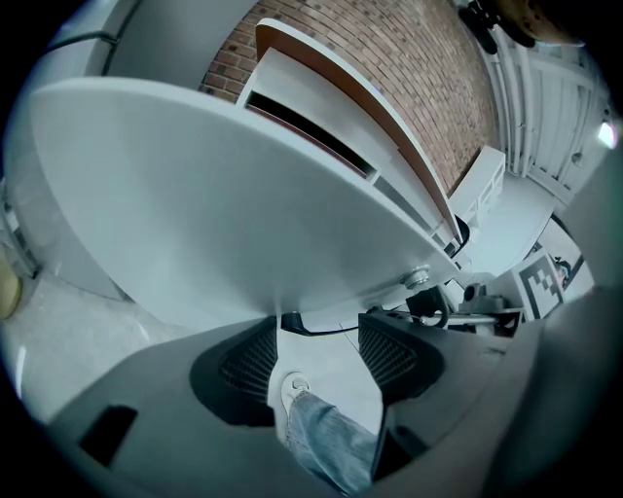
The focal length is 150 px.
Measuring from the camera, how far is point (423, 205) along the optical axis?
0.45 meters

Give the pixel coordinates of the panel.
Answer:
[225, 195]

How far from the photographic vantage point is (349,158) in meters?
0.28

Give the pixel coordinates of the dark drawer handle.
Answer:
(293, 324)

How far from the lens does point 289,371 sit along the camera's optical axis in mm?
420

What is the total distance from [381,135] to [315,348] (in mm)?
731

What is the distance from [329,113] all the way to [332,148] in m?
0.07

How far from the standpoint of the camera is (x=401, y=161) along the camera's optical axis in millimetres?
313

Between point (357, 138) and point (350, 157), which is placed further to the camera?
point (350, 157)

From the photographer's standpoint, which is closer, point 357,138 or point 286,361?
point 357,138

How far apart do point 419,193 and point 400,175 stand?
0.12 meters

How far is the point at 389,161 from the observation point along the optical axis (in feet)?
1.00

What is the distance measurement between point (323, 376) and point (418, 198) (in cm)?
74.4

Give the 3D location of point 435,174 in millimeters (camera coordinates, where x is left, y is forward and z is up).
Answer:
(-297, 280, 181)

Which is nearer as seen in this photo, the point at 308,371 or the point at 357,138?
the point at 357,138

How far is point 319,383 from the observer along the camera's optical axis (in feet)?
1.45

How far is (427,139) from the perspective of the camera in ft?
2.52

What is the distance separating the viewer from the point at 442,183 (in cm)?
109.8

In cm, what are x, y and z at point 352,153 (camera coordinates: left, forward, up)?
(-7.8, 26.7, 19.6)
